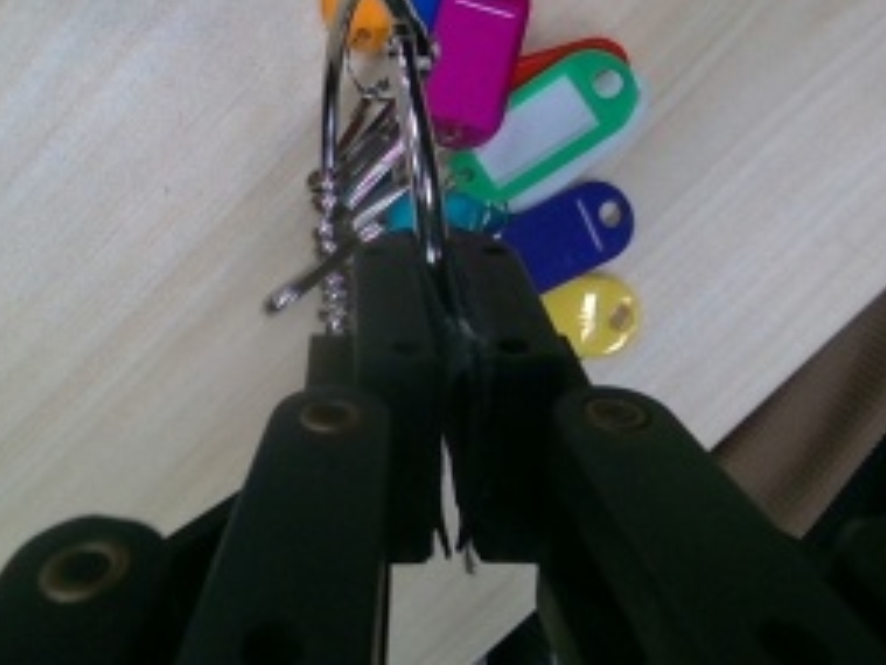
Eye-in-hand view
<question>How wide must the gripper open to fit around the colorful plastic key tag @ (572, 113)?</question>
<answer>2.7 centimeters.</answer>
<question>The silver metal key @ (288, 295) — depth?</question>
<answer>20.1 centimeters.</answer>
